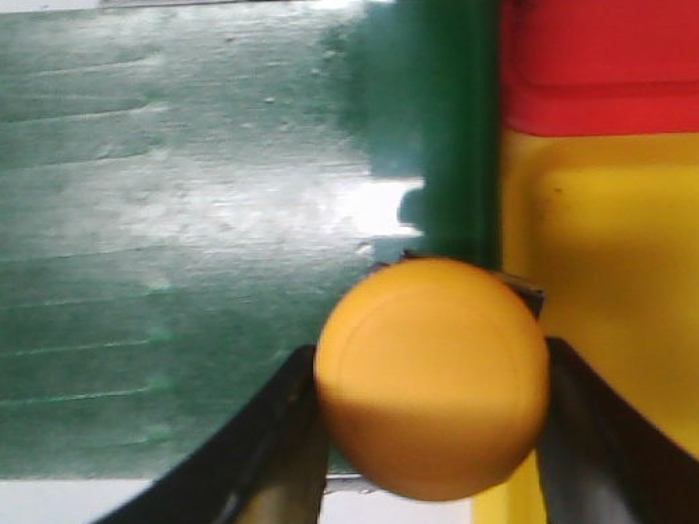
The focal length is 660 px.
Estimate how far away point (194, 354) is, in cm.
21.1
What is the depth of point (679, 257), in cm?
27.3
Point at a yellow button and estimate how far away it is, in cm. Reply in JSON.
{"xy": [434, 387], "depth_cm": 9.8}
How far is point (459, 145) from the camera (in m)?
0.206
